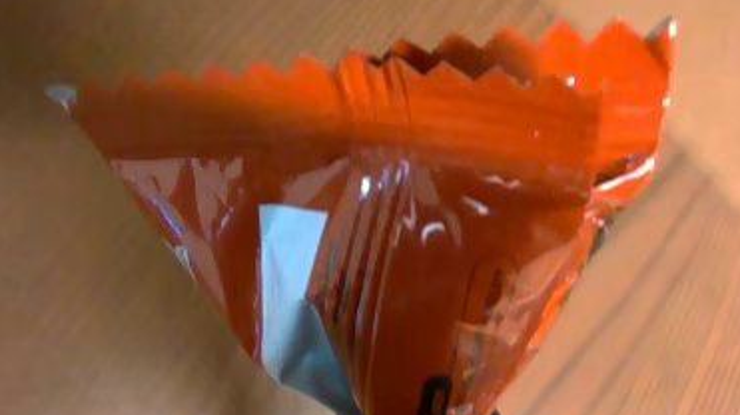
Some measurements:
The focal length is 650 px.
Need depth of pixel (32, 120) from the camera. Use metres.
0.201 metres.
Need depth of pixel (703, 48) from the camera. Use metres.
0.257 metres.
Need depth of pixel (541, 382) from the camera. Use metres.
0.264 metres.
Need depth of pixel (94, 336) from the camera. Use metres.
0.203 metres.
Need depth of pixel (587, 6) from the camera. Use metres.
0.274 metres.
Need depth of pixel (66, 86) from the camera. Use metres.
0.203 metres.
